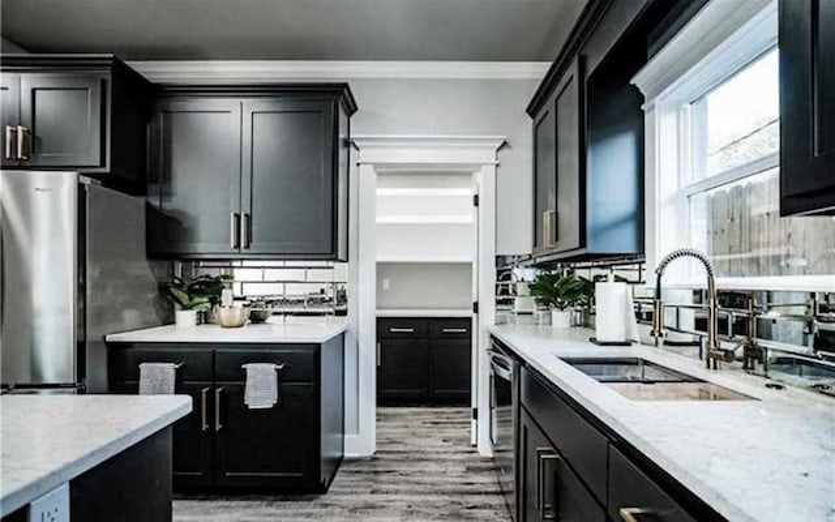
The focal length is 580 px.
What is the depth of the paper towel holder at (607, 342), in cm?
252.7
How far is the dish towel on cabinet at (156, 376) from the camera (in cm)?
306.6
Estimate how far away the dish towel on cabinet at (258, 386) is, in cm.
304.3
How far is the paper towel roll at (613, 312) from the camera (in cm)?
255.9
